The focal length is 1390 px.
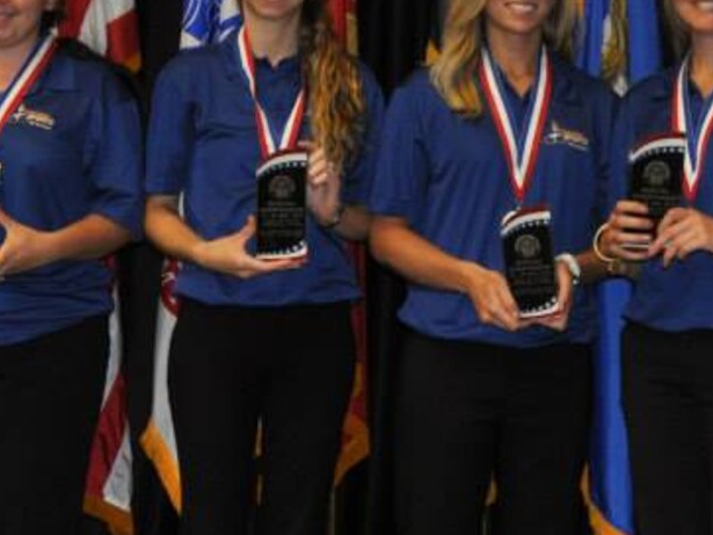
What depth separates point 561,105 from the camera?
8.99 ft

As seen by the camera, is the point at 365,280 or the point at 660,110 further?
the point at 365,280

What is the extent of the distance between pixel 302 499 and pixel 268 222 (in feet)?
1.82

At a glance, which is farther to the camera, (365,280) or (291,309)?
(365,280)

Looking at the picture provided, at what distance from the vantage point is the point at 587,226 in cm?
273

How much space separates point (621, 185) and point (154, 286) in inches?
52.8

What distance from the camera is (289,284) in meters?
2.71

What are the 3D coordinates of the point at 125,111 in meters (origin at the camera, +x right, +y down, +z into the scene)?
(-0.48, -0.32, 2.86)

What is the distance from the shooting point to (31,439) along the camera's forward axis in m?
2.71

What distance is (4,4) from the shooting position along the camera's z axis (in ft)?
9.06

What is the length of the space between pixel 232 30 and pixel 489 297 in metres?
1.01

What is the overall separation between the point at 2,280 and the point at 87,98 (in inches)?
16.3

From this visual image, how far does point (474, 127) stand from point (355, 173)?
0.28 meters

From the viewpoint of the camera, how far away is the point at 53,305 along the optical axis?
2747 mm

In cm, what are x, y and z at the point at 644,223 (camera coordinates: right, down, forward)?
(51, -8, 247)

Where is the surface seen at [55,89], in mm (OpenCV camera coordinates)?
(-614, -363, 2830)

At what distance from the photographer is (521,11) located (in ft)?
8.79

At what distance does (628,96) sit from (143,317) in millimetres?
1424

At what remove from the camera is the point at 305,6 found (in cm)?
285

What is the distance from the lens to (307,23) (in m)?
2.85

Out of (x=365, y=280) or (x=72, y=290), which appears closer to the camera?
(x=72, y=290)
